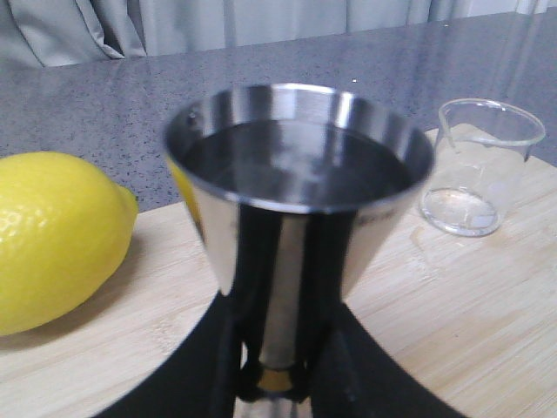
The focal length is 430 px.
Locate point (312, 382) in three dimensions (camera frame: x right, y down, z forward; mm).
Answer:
(5, 31, 71)

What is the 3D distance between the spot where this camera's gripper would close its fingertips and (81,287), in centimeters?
9.3

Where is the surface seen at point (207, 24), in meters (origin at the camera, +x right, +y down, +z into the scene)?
(-0.092, -0.215, 0.556)

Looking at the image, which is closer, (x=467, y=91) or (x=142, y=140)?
(x=142, y=140)

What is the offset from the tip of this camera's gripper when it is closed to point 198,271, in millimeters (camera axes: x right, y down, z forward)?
(-39, 6, 94)

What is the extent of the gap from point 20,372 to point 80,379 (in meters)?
0.024

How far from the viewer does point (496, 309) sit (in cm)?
19.6

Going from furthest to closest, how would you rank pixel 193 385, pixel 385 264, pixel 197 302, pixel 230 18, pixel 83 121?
pixel 230 18, pixel 83 121, pixel 385 264, pixel 197 302, pixel 193 385

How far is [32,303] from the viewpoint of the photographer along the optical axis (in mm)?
156

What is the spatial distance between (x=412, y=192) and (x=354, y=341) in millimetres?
35

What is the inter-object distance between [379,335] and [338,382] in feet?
0.396

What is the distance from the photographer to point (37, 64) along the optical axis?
483 mm

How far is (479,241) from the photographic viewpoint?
23.4 cm

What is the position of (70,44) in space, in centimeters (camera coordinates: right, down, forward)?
(-23.2, -16.3, 48.3)

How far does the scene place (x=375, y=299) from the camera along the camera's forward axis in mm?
199

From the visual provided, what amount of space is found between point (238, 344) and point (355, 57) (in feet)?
1.684

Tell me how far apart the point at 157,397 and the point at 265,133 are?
2.19 inches

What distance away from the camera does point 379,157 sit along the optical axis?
0.291 feet

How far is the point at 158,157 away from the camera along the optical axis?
332mm

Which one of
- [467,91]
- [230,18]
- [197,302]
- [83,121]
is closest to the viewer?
[197,302]

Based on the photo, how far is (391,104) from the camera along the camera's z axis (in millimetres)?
425

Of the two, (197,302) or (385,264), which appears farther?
(385,264)

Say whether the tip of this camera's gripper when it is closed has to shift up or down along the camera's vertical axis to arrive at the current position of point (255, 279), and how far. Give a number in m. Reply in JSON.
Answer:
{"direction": "up", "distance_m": 0.019}

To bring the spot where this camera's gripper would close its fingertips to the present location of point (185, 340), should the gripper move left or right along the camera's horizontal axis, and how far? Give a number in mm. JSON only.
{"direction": "left", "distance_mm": 17}

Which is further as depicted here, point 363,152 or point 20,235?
point 20,235

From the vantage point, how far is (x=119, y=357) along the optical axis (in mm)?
171
